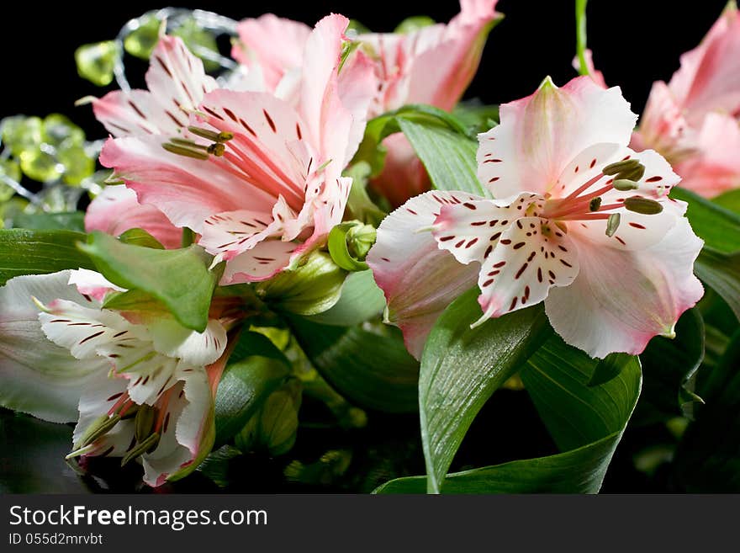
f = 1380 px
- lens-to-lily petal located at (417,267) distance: 24.1 cm
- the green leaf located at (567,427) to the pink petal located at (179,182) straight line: 8.8 cm
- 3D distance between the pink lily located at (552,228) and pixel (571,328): 1.8 cm
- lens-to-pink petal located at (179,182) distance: 25.3 cm
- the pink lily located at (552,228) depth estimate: 24.3 cm
